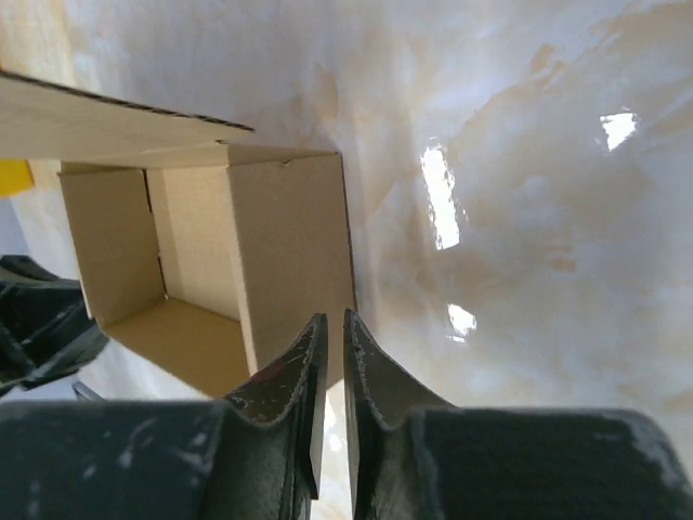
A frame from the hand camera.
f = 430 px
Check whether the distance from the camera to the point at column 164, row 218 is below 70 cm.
Yep

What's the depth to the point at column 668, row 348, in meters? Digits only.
0.106

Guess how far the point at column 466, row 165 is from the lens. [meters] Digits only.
0.129

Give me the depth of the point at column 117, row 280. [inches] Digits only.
10.7

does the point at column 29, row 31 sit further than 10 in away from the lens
Yep

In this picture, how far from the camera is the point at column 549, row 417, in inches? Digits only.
1.3

